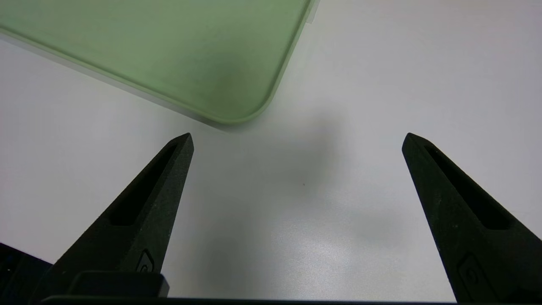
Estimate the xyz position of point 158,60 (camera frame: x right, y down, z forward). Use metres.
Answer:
(-0.093, -0.076, 0.221)

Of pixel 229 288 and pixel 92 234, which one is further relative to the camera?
pixel 229 288

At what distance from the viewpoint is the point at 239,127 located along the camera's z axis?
21.8 cm

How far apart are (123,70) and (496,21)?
322mm

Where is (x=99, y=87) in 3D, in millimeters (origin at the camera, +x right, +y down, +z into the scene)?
(-139, -54, 218)

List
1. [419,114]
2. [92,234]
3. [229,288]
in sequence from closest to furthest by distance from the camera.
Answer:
1. [92,234]
2. [229,288]
3. [419,114]

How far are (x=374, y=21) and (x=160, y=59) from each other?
0.183m

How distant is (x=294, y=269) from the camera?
0.205m

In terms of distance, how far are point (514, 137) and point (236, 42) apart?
0.798ft

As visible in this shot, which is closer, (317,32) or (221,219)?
(221,219)

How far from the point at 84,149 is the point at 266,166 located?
14.2 cm

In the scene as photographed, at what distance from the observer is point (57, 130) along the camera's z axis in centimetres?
21.2

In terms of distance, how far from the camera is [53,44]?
0.719ft

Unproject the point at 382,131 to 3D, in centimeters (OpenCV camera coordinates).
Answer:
(8.9, -1.9, 22.3)

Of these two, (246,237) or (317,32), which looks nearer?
(246,237)

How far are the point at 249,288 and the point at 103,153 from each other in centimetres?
15.2

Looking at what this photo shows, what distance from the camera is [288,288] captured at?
0.203 meters

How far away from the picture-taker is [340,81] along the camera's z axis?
8.94 inches

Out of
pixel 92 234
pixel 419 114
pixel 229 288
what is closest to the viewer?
pixel 92 234

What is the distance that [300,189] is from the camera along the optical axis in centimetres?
21.3

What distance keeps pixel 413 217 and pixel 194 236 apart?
169 mm

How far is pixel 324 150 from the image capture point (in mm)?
219

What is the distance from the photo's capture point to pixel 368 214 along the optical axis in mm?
213
